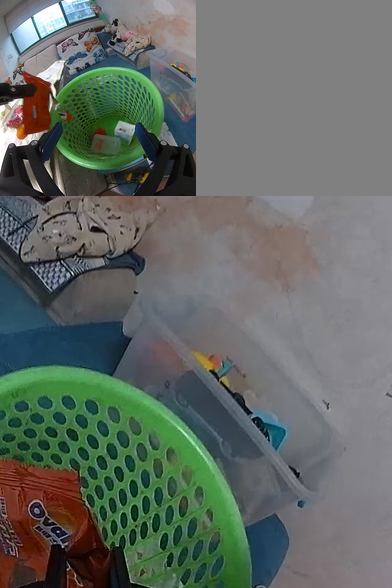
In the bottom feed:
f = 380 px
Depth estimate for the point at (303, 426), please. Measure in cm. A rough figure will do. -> Approx. 85 centimetres.
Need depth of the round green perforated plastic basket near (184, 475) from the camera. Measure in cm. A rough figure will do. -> Approx. 36 centimetres.
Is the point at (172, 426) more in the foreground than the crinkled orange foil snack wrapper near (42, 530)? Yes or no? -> No.
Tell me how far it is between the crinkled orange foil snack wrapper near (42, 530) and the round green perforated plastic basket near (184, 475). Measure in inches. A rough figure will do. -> Approx. 10 inches.
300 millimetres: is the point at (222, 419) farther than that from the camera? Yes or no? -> Yes.
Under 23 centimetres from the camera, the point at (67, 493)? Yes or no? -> Yes.
